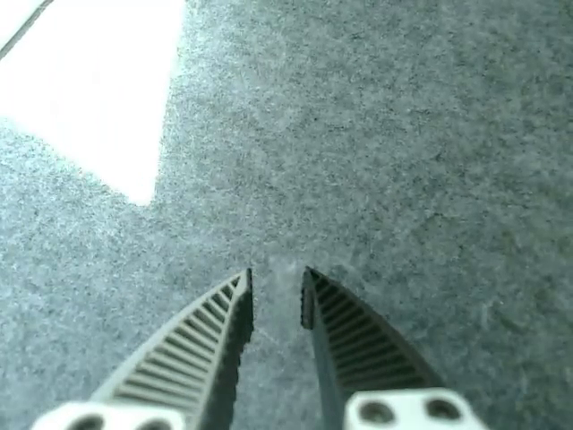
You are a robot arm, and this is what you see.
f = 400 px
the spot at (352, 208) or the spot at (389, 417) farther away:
spot at (352, 208)
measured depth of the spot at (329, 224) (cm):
19.1
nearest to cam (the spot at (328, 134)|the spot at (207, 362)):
spot at (207, 362)
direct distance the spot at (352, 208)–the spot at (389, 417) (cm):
12.7
